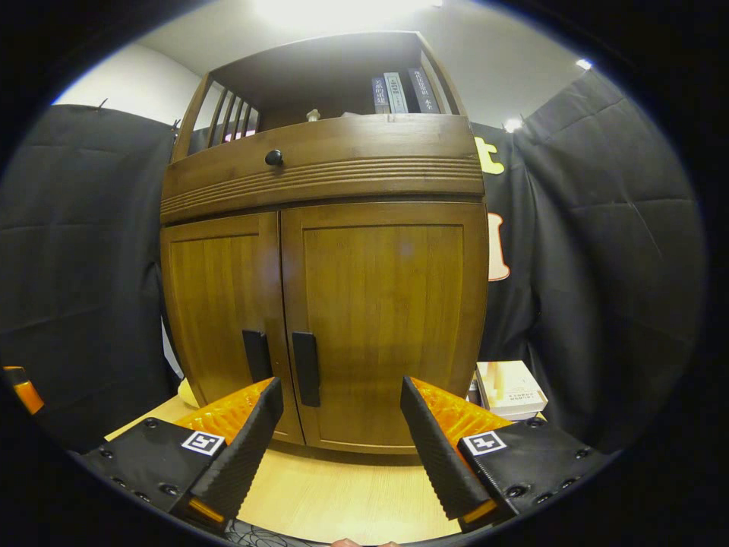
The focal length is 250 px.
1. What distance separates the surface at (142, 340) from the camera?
26.8 in
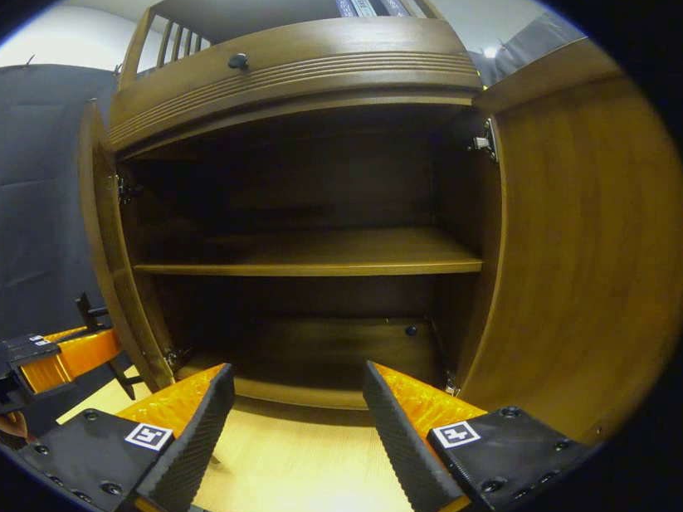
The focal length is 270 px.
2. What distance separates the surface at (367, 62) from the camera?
6.8 in
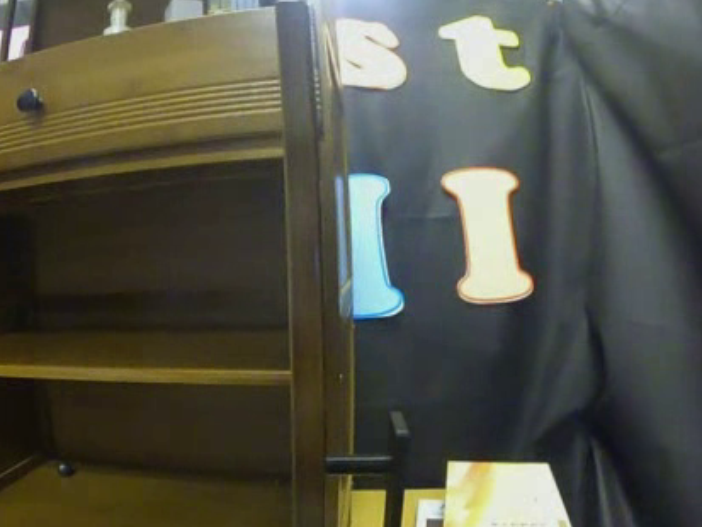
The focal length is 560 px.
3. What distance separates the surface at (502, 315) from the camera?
41.4 in
